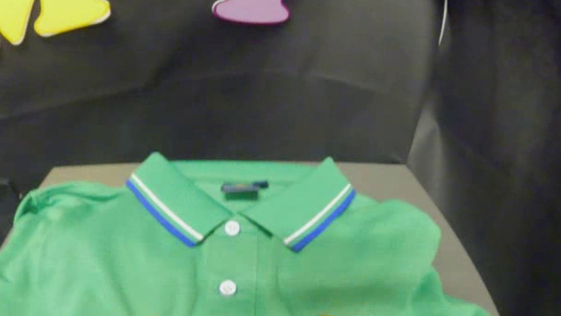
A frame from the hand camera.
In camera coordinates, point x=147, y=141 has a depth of 60.7 centimeters.
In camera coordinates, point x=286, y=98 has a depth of 62.3 centimeters.
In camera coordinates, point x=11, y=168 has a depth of 50.9 centimeters.
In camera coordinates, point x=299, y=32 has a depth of 53.7 centimeters.
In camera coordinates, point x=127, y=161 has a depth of 61.8 centimeters.
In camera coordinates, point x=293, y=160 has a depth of 71.4 centimeters.
